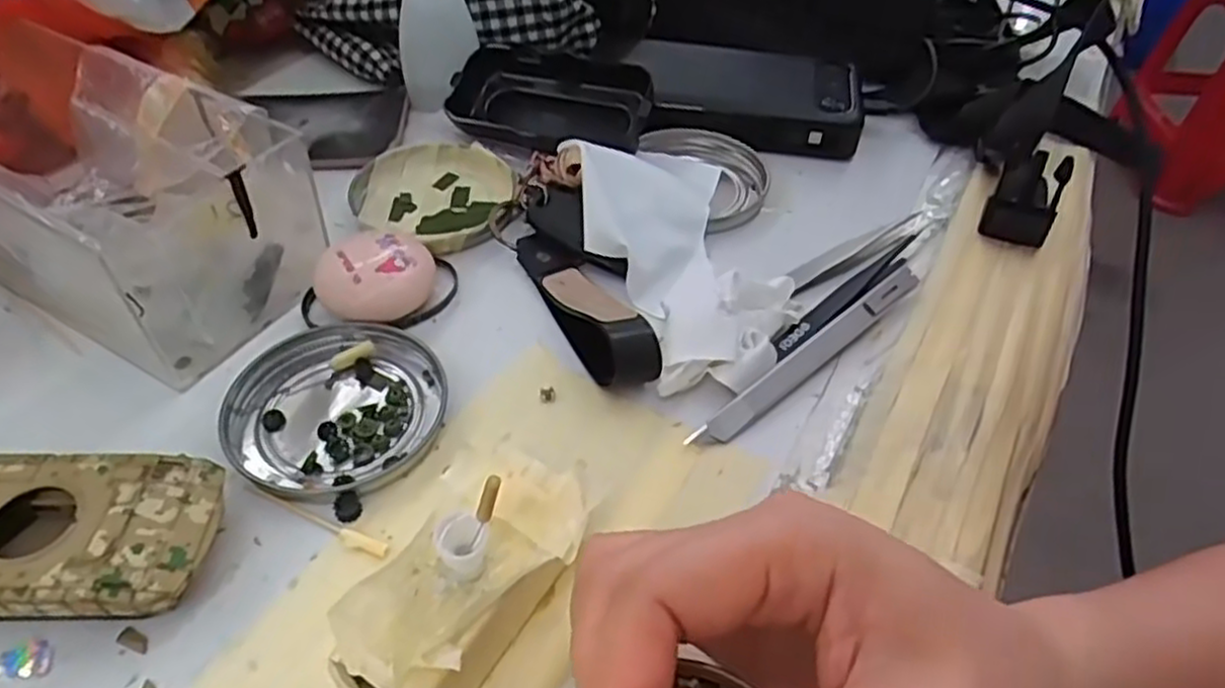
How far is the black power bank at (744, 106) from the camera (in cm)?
43.5
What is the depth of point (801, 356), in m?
0.309
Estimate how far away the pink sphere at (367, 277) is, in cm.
32.3
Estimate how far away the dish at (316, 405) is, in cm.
28.9
